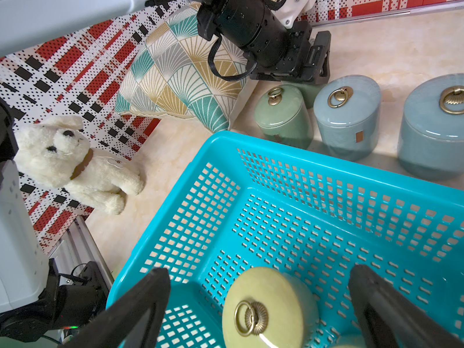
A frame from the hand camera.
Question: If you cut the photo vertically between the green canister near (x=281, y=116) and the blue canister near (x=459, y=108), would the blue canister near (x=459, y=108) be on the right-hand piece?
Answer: yes

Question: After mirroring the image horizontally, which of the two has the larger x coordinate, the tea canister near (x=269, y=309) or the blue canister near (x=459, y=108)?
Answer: the tea canister

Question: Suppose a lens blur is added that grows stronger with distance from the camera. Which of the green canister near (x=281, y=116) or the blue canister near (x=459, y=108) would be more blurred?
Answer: the green canister

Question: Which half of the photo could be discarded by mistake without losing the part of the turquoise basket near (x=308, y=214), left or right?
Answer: left

